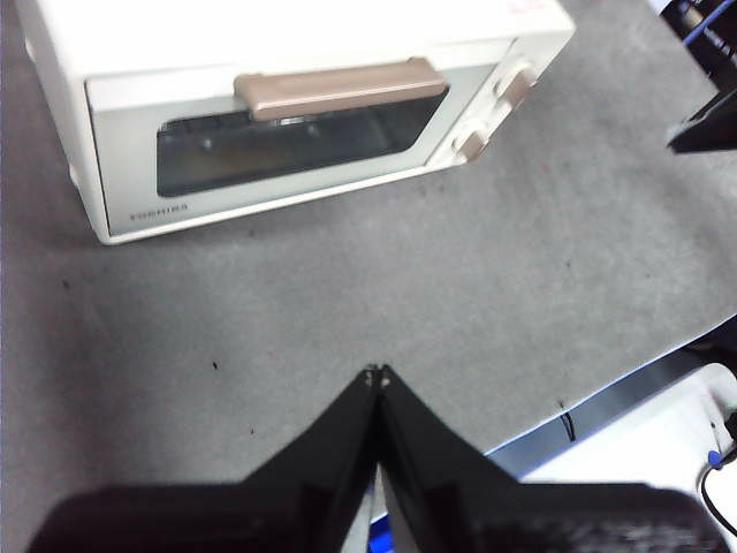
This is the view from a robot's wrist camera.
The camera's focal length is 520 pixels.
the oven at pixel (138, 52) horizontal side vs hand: Left
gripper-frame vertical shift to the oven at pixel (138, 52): 3 inches up
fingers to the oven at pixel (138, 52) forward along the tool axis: 7 inches
